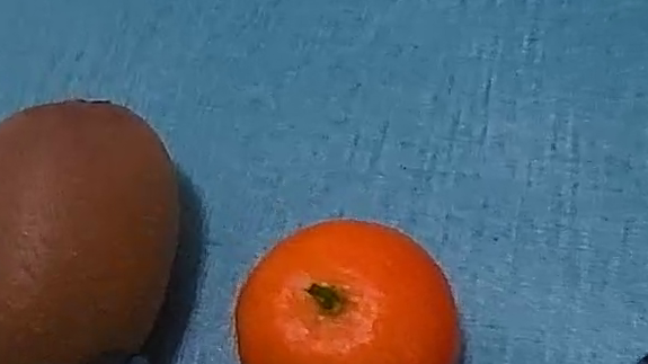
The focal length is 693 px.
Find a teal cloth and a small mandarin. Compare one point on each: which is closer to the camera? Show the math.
Teal cloth: at (440, 41), depth ≈ 16.7 cm
Small mandarin: at (346, 327), depth ≈ 10.6 cm
Compare the depths: 10.6 < 16.7
Closer: small mandarin
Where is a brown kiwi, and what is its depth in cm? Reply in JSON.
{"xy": [59, 255], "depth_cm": 11.1}
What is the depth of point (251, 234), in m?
0.146
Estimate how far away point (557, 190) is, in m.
0.145
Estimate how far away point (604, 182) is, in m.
0.145
